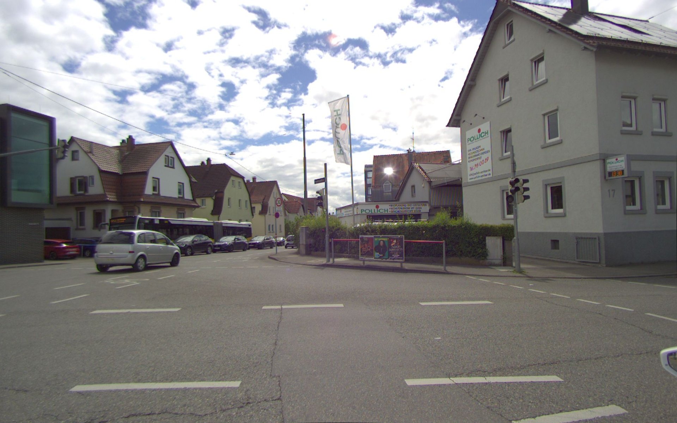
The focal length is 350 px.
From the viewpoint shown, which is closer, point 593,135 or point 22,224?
point 593,135

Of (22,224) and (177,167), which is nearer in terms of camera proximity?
(22,224)

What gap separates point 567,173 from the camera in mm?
14858

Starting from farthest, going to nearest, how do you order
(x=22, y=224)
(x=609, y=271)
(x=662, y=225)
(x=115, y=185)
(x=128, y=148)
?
(x=128, y=148), (x=115, y=185), (x=22, y=224), (x=662, y=225), (x=609, y=271)

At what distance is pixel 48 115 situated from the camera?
24.2 metres

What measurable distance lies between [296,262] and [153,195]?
81.5 feet

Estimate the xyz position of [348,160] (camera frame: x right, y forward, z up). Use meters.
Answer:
(0.59, 25.96, 3.87)

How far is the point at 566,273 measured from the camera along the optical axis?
11.1 m

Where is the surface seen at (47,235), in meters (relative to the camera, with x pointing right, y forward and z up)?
(-25.14, 29.68, -1.75)

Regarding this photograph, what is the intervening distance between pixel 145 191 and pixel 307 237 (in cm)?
2122

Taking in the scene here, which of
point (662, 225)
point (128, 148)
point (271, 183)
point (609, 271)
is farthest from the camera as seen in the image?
point (271, 183)

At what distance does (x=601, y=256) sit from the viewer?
1349cm

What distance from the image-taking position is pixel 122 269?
12824 millimetres

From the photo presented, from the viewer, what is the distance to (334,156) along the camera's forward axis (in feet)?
84.3

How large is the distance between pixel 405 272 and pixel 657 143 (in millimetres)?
12464

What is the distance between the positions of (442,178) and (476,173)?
3836 mm

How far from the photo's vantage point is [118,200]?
104 feet

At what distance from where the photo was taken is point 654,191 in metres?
15.0

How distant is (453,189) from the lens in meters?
27.1

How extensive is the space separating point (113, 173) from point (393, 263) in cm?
3071

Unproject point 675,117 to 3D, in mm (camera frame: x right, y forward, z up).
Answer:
(14249, 14776, 3949)

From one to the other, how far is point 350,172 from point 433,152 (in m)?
33.1

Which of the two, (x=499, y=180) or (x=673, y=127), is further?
(x=499, y=180)
